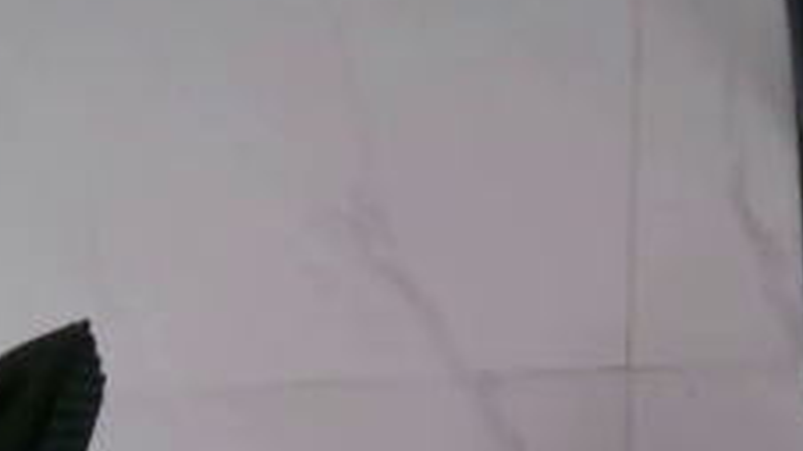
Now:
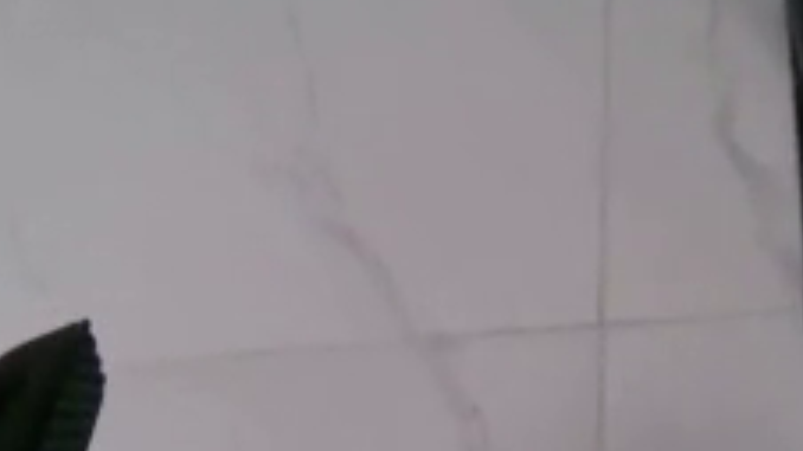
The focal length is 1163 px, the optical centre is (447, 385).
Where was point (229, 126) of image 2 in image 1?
[291, 174]
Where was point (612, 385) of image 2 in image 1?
[637, 423]
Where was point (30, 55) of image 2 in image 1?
[102, 97]
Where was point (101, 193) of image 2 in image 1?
[173, 231]
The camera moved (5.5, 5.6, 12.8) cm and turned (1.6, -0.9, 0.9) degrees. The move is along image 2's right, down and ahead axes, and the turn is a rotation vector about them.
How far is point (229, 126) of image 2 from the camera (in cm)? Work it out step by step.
Same point in image 1: (291, 174)
Lens distortion: small
Without the rotation = (291, 174) rotated by (-1.6, 0.9, -0.9) degrees = (307, 210)
Shift in y = 210 − 126 = 84 px
Pixels from centre = 210 − 385 = -175 px
Depth = (focal length × move down − pixels from centre × move ahead) / shift = (1163 × 5.6 − (-175) × 12.8) / 84 = (6512.8 − (-2240)) / 84 = 8752.8 / 84 = 104.2 cm
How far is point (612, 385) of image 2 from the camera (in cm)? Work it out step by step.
Same point in image 1: (637, 423)
Lens distortion: small
Without the rotation = (637, 423) rotated by (-1.6, 0.9, -0.9) degrees = (657, 453)
Shift in y = 453 − 385 = 68 px
Pixels from centre = 453 − 385 = 68 px
Depth = (focal length × move down − pixels from centre × move ahead) / shift = (1163 × 5.6 − 68 × 12.8) / 68 = (6512.8 − 870.4) / 68 = 5642.4 / 68 = 83.0 cm
